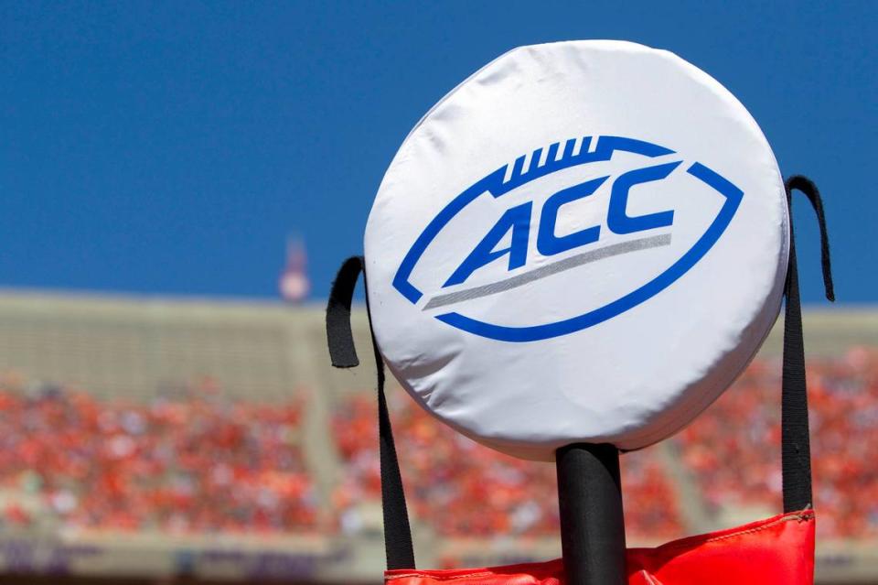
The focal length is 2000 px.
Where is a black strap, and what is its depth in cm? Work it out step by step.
Pixel: (797, 364)
Edges: (794, 510), (805, 178)
Apparent size = sqrt((805 - 794)**2 + (510 - 178)**2) = 332 px
Actual size ~ 26.9 cm
Distance from the camera = focal length * actual size / apparent size = 2000 * 26.9 / 332 = 162.0 cm
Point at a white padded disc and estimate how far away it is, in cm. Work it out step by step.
Pixel: (577, 250)
Edges: (401, 382), (749, 118)
Apparent size = sqrt((749 - 401)**2 + (382 - 118)**2) = 437 px
Actual size ~ 36.1 cm
Distance from the camera = focal length * actual size / apparent size = 2000 * 36.1 / 437 = 165.2 cm
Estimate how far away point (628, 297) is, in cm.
161.3
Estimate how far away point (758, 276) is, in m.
1.61
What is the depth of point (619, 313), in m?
1.61
